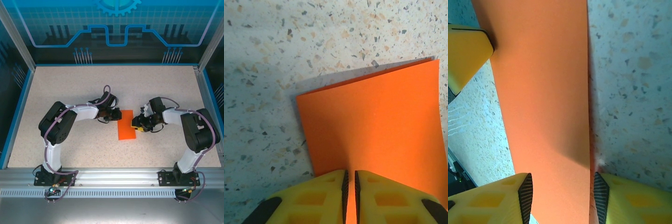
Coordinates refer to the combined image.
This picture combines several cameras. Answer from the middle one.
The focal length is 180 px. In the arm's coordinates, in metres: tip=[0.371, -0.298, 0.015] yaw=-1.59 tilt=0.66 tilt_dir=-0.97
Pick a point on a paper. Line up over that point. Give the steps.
Paper: at (377, 121)
Where the gripper would land: (349, 176)
Error right in the picture ≈ 0.017 m
Error up in the picture ≈ 0.028 m
Picture right, in the arm's axes = (cos(yaw), sin(yaw)) = (cos(-1.59), sin(-1.59)) = (-0.019, -1.000)
Picture up, in the arm's axes = (-sin(yaw), cos(yaw)) = (1.000, -0.019)
Move = error right · picture right + error up · picture up = 0.017 · (-0.019, -1.000) + 0.028 · (1.000, -0.019) = (0.028, -0.018) m
Target = tip + move = (0.371, -0.298) + (0.028, -0.018) = (0.399, -0.316) m
Length of the move = √(0.028² + (-0.018)²) = 0.033 m
Lined up before the move (within 0.02 m)? 0.033 ≥ 0.02, so no
